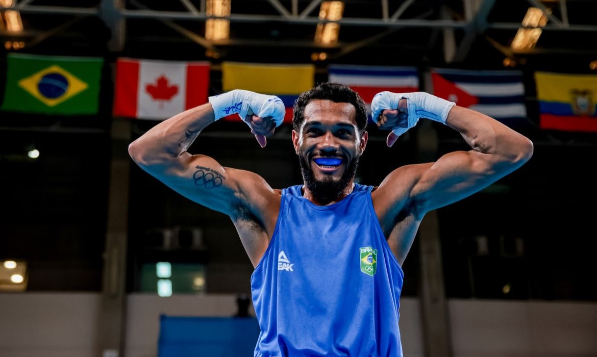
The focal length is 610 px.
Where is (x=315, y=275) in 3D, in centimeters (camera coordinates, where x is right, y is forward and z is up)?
(6, 238, -38)

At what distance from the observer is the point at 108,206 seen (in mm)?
11922

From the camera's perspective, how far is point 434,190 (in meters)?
2.67

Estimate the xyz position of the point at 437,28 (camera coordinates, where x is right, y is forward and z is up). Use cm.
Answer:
(250, 1098, 272)

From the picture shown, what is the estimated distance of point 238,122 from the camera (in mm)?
11797

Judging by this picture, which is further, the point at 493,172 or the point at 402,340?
the point at 402,340

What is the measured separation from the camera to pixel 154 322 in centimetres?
1083

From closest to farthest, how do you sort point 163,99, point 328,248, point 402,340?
point 328,248 → point 163,99 → point 402,340

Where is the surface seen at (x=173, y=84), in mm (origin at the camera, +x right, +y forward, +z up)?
(-1938, 9406, 1457)

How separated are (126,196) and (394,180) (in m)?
9.41

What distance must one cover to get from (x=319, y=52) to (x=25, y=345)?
7835 mm

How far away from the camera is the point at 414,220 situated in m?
2.66

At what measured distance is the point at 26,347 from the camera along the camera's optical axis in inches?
422

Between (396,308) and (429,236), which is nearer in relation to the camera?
(396,308)

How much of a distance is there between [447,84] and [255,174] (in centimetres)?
737

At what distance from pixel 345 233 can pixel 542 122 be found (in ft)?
26.5

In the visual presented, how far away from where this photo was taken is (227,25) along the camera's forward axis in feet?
39.2

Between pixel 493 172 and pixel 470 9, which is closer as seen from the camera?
pixel 493 172

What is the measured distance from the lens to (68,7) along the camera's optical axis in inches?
463

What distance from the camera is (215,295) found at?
11117 mm

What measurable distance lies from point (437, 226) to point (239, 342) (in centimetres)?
512

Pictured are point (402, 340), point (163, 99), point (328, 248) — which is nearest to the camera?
point (328, 248)

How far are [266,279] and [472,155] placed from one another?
105cm
